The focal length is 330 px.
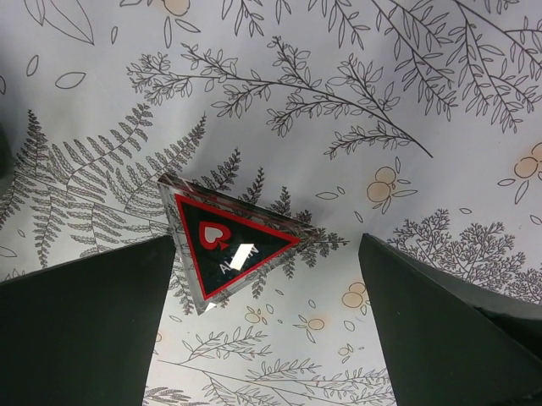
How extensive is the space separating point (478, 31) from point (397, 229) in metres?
0.081

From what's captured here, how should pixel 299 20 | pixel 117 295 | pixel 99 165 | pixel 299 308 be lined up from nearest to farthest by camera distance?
pixel 117 295
pixel 299 20
pixel 99 165
pixel 299 308

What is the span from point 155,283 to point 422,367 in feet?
0.298

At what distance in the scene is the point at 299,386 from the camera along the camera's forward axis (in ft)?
0.646

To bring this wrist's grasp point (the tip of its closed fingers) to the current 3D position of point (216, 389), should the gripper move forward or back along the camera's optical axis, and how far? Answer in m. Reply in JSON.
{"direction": "forward", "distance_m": 0.049}

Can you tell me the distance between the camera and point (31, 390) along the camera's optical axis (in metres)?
0.064

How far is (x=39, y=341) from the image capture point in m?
0.059

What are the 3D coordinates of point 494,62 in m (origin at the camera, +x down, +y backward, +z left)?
(-0.052, -0.119, -0.081)

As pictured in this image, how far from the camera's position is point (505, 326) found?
61mm

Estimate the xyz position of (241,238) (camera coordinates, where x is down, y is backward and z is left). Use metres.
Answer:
(0.015, -0.143, 0.012)

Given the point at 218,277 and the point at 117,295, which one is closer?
the point at 117,295

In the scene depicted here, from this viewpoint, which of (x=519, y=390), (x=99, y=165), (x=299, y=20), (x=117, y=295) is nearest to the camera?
(x=519, y=390)

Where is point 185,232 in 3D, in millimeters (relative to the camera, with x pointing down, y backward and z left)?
(12, -143, 36)

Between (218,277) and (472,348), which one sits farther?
(218,277)

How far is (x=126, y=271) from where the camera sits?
0.096 metres

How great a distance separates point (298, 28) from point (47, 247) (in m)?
0.146

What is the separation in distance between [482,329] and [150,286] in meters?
0.099

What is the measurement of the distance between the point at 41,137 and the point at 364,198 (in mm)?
135

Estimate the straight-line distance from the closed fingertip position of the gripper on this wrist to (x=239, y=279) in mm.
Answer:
21

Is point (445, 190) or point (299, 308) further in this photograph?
point (299, 308)

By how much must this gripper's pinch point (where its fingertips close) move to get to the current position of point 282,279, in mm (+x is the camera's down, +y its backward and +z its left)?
(19, -13, -8)

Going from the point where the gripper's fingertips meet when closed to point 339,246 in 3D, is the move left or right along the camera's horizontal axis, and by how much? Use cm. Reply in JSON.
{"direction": "right", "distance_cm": 3.4}

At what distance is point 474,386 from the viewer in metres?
0.071

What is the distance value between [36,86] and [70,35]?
0.079ft

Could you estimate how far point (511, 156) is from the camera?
13.4 centimetres

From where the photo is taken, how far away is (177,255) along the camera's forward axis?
0.156m

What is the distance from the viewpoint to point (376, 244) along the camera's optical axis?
13.1 centimetres
